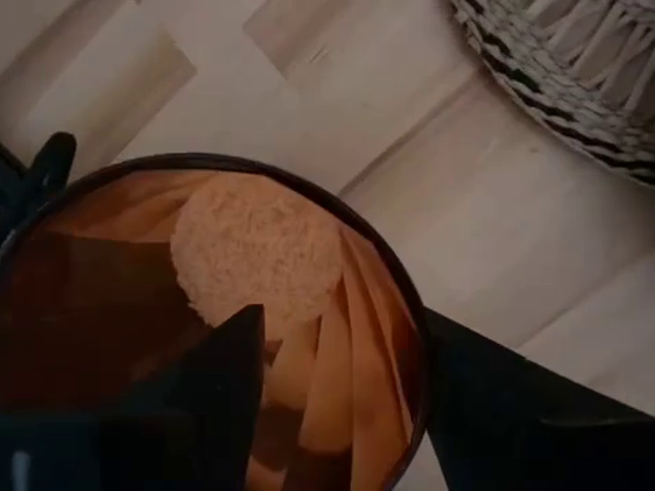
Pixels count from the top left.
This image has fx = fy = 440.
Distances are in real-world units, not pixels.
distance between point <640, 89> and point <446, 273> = 13 cm
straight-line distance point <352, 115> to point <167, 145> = 9 cm
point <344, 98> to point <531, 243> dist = 13 cm
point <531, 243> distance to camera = 24 cm
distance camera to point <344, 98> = 21 cm
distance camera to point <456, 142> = 22 cm
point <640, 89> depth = 22 cm
